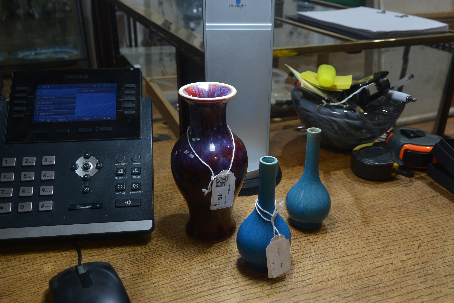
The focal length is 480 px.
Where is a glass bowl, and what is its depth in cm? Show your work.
Location: (346, 118)
Endpoints: (295, 110), (393, 123)
Span in pixels = sqrt((393 - 295)^2 + (123 - 110)^2) = 99 px
Physical span: about 13.4 cm
Depth = focal length * physical span / span in pixels = 480 * 13.4 / 99 = 65.0 cm
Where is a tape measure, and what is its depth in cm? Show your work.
Location: (377, 162)
Endpoints: (352, 156), (414, 173)
Span in pixels = sqrt((414 - 352)^2 + (173 - 156)^2) = 64 px
Physical span: about 8.4 cm
Depth = focal length * physical span / span in pixels = 480 * 8.4 / 64 = 63.0 cm
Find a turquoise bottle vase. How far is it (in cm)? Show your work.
Location: (258, 225)
Endpoints: (253, 269), (272, 157)
Span in pixels = sqrt((272 - 253)^2 + (269 - 157)^2) = 114 px
Physical span: about 10.5 cm
Depth = focal length * physical span / span in pixels = 480 * 10.5 / 114 = 44.2 cm
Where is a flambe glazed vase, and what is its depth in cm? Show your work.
Location: (212, 154)
Endpoints: (207, 82), (207, 241)
Span in pixels = 241 - 82 = 159 px
Physical span: about 15.4 cm
Depth = focal length * physical span / span in pixels = 480 * 15.4 / 159 = 46.5 cm
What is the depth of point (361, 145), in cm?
66.7
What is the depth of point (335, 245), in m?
0.50
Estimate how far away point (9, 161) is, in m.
0.50
